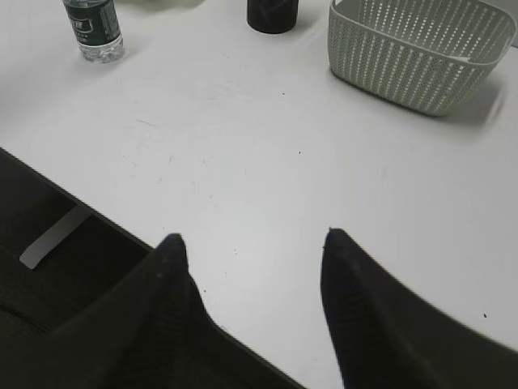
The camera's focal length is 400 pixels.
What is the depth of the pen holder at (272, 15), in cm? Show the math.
Actual size ≈ 7.4 cm
Edge pixels: (247, 17), (296, 17)
Size in pixels = 296 - 247 = 49 px
Depth = focal length * actual size / size in pixels = 400 * 7.4 / 49 = 60.4 cm
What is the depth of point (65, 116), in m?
0.47
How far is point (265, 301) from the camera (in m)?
0.34
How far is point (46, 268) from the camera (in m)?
1.17
